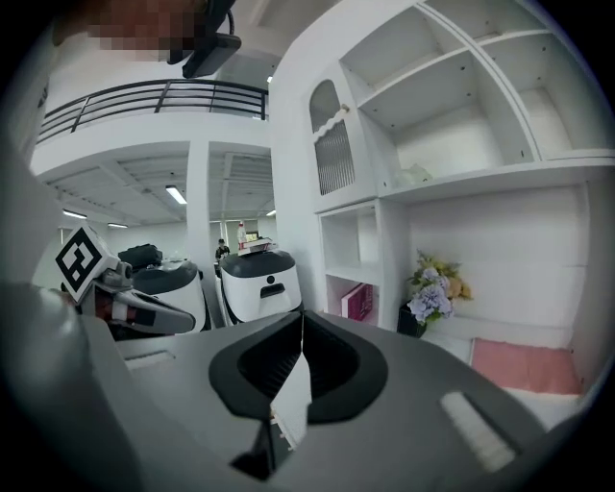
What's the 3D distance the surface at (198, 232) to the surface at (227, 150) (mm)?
1062
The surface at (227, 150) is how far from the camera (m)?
1.47
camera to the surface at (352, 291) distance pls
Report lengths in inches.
22
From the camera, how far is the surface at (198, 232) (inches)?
48
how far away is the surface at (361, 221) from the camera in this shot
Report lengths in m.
0.71
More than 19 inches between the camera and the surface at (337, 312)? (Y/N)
Y
